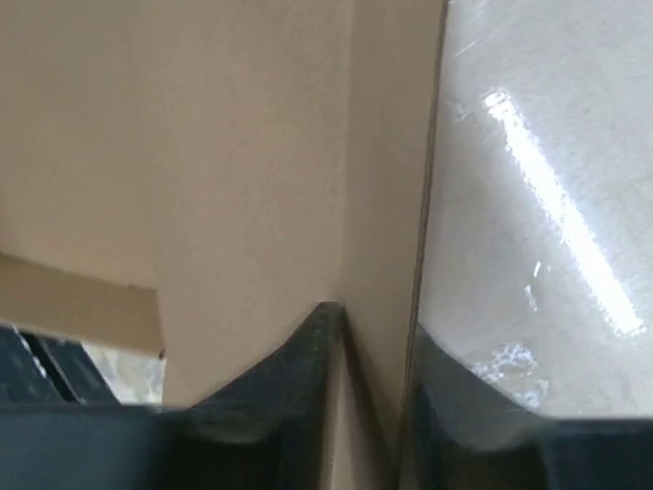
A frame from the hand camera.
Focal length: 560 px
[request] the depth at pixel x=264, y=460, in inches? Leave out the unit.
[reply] 1.8
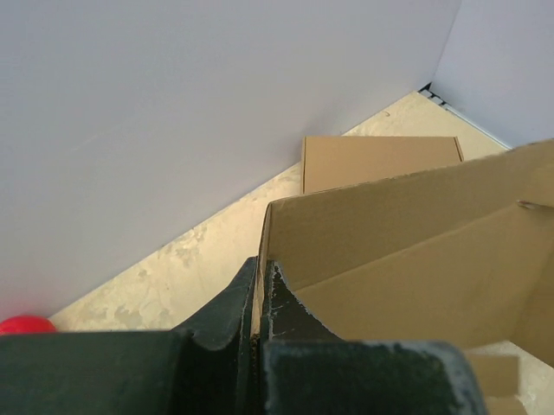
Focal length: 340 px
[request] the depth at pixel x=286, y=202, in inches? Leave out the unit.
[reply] 5.8
